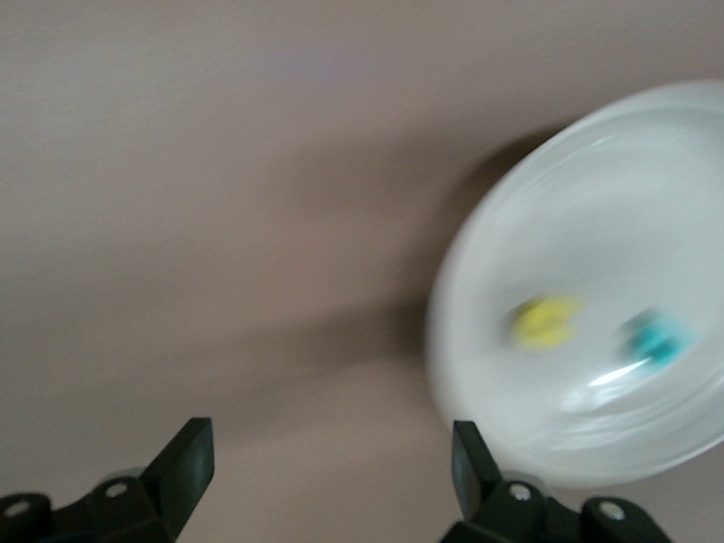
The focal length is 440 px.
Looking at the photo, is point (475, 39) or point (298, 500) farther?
point (298, 500)

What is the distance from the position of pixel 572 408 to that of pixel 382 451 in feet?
0.359

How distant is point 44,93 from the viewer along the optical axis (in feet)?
0.587

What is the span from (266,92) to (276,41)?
2.0cm

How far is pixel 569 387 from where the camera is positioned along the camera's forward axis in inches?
9.38

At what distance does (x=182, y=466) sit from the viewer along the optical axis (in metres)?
0.126

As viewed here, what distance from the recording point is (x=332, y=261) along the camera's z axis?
21.1 centimetres

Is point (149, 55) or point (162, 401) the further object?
point (162, 401)

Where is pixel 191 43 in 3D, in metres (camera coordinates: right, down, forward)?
(-0.071, -0.094, 0.177)

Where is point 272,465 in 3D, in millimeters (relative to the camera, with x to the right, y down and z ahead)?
(-53, 109, 248)

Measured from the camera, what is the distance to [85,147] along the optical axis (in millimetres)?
187

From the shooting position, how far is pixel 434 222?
208 mm

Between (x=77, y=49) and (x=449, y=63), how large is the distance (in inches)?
6.00

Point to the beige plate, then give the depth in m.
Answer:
(588, 214), 0.207 m

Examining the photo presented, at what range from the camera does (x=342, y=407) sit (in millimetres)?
238

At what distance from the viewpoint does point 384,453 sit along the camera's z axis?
0.822 ft

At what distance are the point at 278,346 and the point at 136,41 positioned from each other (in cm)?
14.8
